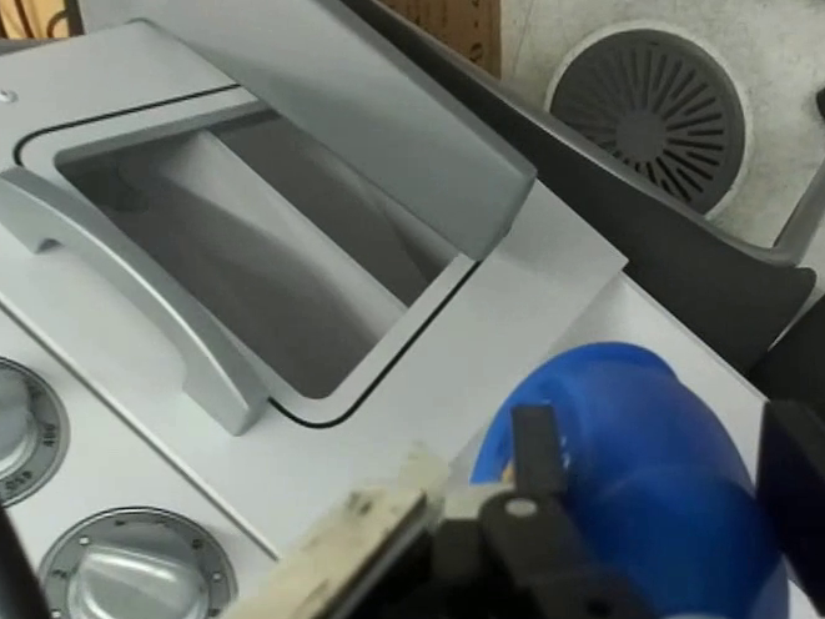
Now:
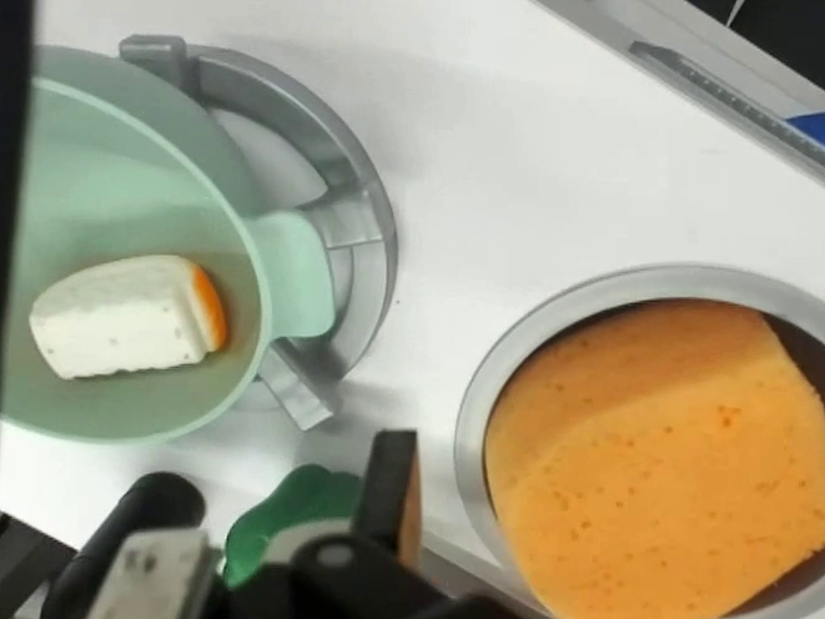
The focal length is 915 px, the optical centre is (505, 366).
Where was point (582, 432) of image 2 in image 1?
out of view
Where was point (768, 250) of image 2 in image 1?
out of view
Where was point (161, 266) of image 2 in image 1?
out of view
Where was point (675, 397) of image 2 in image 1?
out of view
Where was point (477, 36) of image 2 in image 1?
out of view
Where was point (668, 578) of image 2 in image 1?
out of view
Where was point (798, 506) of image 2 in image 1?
out of view
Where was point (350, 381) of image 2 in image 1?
out of view
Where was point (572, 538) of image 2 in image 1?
out of view
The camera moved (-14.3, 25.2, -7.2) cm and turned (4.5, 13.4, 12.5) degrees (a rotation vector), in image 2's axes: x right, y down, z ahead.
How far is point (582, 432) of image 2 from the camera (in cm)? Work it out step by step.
Match in image 1: out of view, so can't triangulate
Estimated depth ~ 30.4 cm
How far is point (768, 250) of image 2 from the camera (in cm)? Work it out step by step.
Match in image 1: out of view, so can't triangulate
Estimated depth ~ 29.3 cm
